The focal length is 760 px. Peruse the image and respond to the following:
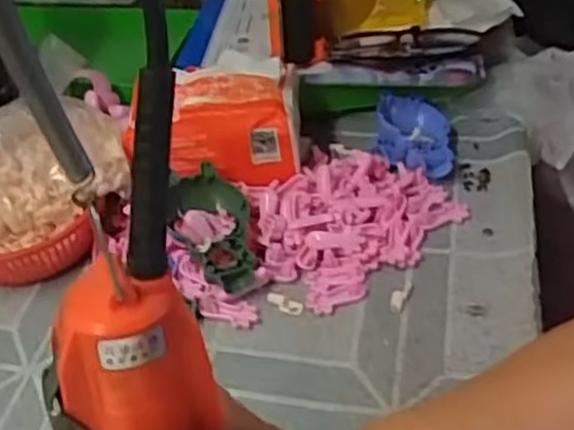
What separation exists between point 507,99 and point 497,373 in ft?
1.180

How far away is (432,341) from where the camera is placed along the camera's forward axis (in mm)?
484

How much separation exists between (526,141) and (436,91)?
0.084 meters

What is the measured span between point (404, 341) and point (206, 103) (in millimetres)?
219

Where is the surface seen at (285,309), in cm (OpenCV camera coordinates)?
(-0.1, 6.3, 51.0)

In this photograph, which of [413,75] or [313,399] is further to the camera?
[413,75]

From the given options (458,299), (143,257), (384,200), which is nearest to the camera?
(143,257)

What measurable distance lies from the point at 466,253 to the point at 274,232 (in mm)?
135

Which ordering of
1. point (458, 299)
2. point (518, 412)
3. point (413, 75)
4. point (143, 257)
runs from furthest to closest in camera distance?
point (413, 75) > point (458, 299) > point (518, 412) > point (143, 257)

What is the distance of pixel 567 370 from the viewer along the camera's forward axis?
1.070 ft

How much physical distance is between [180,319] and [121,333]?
0.021 metres

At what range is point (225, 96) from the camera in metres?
0.558

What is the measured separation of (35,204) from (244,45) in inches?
9.81

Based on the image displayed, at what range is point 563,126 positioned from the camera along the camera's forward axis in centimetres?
63.2

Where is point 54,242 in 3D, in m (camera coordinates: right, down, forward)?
(-0.163, 0.019, 0.530)

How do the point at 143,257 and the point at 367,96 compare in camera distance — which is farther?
the point at 367,96

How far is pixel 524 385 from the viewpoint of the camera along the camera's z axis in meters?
0.325

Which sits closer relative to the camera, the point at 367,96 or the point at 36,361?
the point at 36,361

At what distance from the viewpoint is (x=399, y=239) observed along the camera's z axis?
54.2 cm

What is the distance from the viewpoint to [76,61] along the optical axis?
2.078 ft

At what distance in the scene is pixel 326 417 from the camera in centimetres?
45.0

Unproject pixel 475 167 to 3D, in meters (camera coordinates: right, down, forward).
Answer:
(0.148, -0.037, 0.604)

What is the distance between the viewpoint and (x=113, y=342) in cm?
21.2
